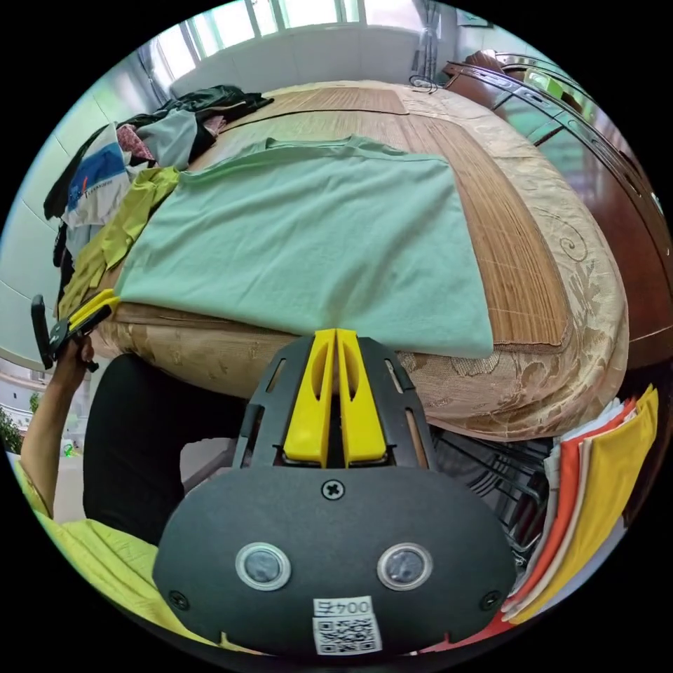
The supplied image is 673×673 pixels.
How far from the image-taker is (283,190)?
0.258 metres

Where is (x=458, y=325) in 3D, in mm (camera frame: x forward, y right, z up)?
(169, 120, 16)

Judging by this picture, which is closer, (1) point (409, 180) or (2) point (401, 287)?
(2) point (401, 287)

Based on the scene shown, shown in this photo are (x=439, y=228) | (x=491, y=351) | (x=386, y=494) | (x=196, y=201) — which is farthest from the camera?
(x=196, y=201)

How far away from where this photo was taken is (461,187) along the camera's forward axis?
0.783ft

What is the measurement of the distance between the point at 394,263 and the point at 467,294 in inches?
3.37

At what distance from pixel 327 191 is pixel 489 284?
0.853ft

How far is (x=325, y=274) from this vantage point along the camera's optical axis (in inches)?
7.88

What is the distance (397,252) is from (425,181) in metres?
0.187

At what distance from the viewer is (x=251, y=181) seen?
27.6 centimetres

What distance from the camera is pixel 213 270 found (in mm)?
219

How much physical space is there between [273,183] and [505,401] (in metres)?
0.487

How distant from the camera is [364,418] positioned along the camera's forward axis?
0.071m

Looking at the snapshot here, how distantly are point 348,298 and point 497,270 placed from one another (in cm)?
20.3

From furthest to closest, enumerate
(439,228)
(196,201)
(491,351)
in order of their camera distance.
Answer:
1. (196,201)
2. (439,228)
3. (491,351)

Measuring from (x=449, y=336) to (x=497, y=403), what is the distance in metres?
0.130

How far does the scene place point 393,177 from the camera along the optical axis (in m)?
0.243

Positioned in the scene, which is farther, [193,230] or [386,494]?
[193,230]

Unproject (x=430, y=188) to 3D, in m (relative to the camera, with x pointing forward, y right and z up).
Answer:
(0.230, 0.148, 0.241)

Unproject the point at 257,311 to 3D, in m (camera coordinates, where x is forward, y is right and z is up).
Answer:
(0.196, -0.082, 0.033)

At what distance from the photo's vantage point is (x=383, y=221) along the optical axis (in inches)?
8.46

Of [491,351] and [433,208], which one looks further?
[433,208]

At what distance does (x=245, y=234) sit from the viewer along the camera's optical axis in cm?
23.0
